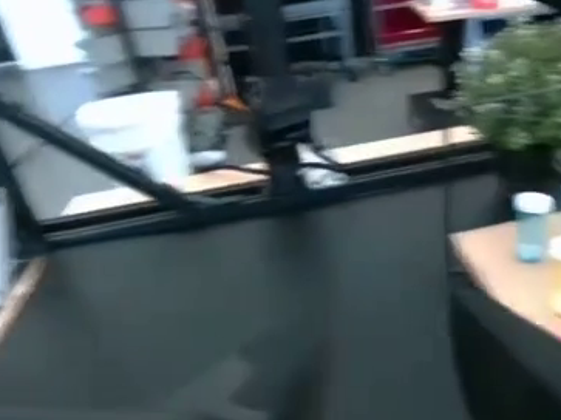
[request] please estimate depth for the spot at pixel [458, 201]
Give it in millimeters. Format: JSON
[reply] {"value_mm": 632}
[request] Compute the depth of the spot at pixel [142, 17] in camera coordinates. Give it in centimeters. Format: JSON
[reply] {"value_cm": 250}
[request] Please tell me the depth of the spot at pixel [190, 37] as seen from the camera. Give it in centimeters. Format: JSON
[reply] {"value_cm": 302}
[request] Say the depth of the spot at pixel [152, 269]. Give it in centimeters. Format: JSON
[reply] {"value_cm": 63}
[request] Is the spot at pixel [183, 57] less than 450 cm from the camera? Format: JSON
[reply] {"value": true}
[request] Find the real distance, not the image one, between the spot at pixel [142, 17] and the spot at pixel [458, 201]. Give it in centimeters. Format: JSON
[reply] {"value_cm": 226}
